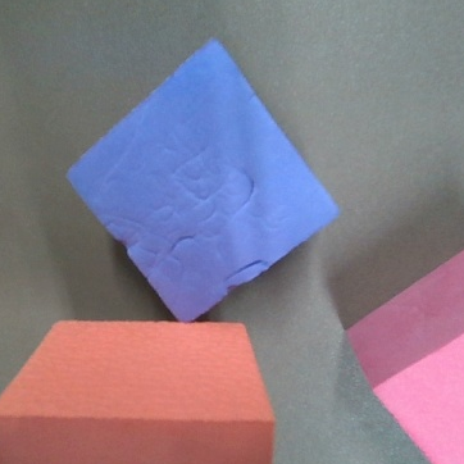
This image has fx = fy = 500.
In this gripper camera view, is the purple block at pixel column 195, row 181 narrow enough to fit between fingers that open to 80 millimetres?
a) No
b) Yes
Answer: b
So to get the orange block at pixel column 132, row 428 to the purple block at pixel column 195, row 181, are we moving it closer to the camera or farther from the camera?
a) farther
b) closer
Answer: a
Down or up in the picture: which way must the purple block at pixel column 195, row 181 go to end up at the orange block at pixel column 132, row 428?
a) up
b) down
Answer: b
